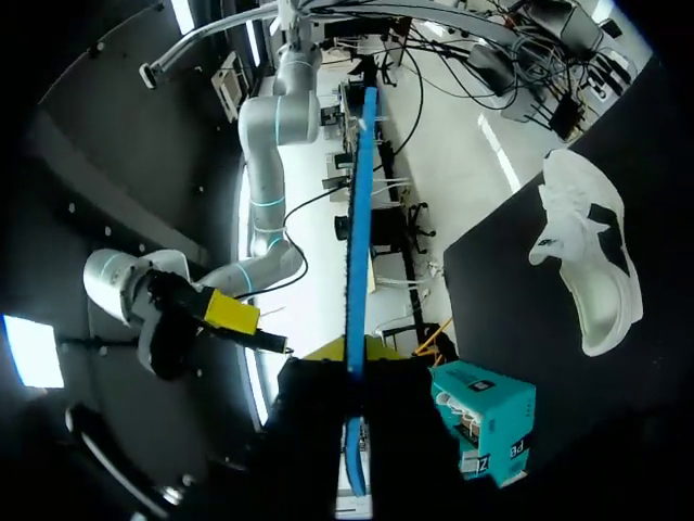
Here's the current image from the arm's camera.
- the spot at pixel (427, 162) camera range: 235 centimetres
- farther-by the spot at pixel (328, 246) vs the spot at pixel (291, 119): 300 centimetres
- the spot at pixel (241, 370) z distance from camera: 258 centimetres
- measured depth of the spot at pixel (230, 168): 347 centimetres
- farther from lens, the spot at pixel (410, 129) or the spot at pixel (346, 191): the spot at pixel (346, 191)
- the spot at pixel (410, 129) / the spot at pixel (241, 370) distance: 392 centimetres
